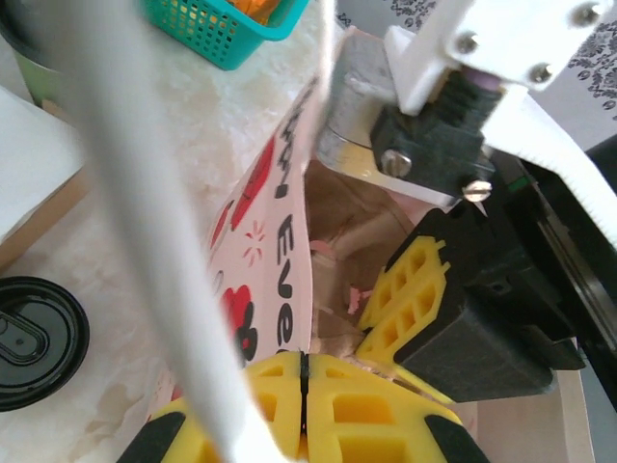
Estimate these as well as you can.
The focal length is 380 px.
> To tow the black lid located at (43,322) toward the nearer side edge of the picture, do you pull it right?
No.
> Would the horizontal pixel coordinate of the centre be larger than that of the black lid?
Yes.
